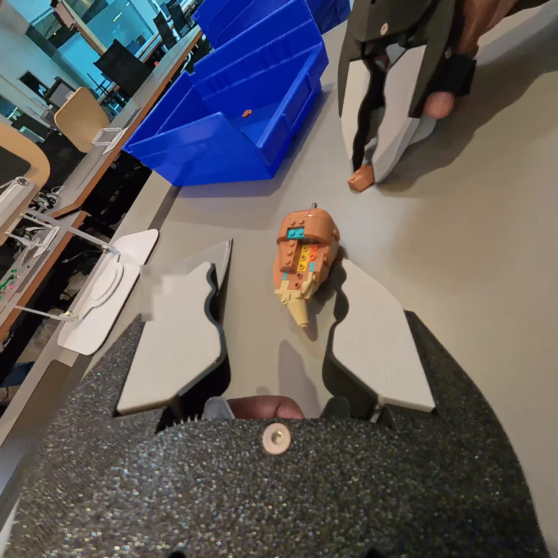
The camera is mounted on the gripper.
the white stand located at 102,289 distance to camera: 39.9 centimetres
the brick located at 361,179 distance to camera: 22.9 centimetres
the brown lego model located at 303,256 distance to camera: 19.1 centimetres
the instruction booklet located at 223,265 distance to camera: 28.0 centimetres
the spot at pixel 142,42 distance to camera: 484.5 centimetres
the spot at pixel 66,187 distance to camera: 170.6 centimetres
